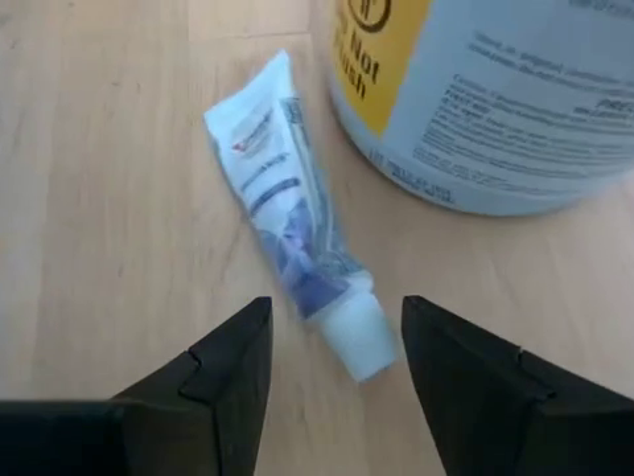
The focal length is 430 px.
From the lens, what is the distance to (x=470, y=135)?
10.9 centimetres

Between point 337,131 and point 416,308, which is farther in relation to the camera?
point 337,131

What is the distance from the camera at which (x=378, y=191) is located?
0.144m

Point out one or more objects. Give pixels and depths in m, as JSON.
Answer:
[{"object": "white tube", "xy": [296, 230], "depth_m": 0.116}, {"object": "tabletop", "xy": [70, 198], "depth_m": 0.138}]

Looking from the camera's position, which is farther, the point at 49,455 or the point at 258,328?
the point at 258,328

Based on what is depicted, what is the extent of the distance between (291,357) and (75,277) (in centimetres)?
7.2

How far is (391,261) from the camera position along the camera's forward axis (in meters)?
0.136

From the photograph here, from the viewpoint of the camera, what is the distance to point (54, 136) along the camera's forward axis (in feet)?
0.475

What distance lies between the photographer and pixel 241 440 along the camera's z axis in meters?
0.072

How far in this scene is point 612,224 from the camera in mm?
144

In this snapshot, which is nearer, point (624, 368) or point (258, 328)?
point (258, 328)

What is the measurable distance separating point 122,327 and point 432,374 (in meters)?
0.090

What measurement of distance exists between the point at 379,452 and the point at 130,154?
123 mm

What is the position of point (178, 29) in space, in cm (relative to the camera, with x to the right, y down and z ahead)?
(-5.4, -8.1, 16.3)

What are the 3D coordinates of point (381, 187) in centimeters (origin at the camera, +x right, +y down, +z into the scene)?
(2.1, -1.7, 14.5)

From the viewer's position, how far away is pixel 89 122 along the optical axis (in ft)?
0.483

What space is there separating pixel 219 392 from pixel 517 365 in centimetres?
4.7

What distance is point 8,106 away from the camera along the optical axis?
0.148 m
